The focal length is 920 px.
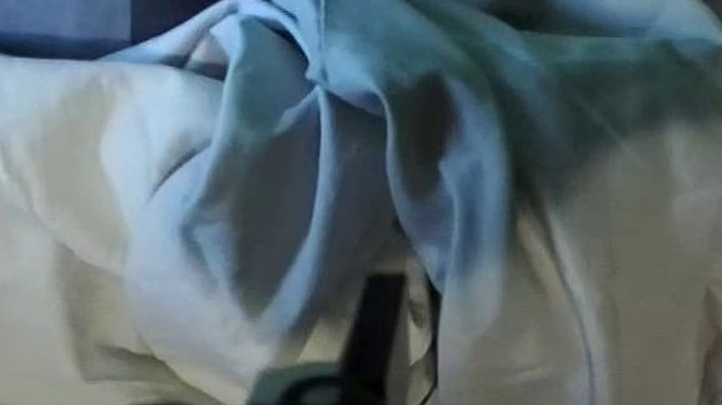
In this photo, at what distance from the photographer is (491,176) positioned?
0.966ft

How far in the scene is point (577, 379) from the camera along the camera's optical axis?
0.348 meters

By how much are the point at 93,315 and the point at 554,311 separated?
0.201 m

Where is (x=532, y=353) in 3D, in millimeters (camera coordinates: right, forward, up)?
(64, 336, -56)

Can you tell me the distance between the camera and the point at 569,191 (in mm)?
305

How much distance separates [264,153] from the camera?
0.316 m

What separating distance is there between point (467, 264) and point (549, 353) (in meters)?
0.056

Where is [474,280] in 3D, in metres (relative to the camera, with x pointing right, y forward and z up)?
(0.039, 0.313, -0.027)

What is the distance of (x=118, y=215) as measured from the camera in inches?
14.77

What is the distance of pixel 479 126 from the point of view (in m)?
0.291

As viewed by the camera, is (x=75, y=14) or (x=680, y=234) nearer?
(x=680, y=234)

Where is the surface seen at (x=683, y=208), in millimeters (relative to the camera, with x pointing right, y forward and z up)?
(119, 328, -2)

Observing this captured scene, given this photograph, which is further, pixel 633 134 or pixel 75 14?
pixel 75 14

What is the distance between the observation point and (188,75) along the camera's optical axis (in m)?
0.362

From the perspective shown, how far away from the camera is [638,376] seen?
14.16 inches

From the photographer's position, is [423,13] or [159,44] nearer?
[423,13]

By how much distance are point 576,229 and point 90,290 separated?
214 mm

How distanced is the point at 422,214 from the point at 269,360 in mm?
85

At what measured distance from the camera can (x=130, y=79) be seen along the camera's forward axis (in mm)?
363

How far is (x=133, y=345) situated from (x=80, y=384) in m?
0.028

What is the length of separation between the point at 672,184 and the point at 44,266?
25.8 cm
